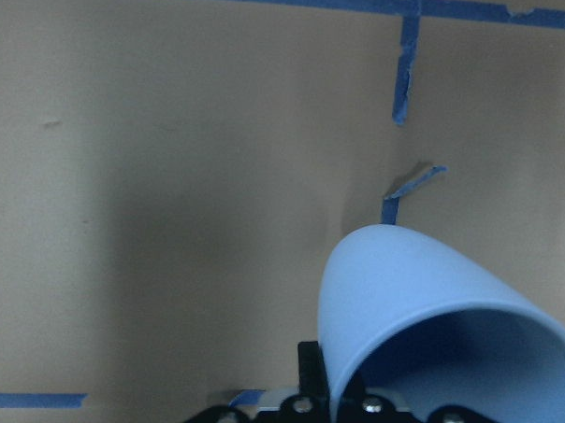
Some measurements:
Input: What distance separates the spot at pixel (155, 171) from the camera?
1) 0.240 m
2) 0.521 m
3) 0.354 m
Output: 1
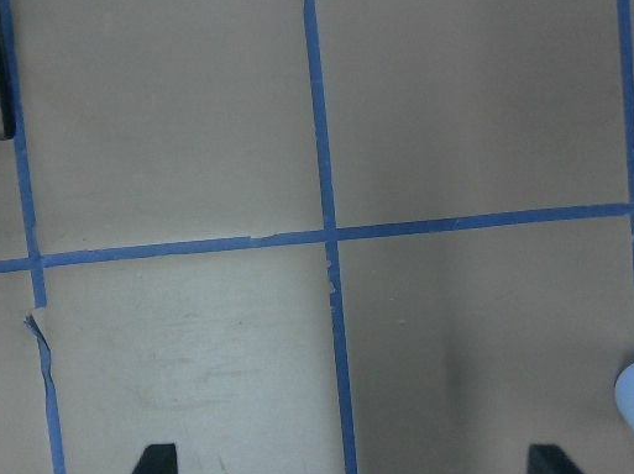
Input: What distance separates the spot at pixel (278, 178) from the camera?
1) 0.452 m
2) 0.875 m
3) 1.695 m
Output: 1
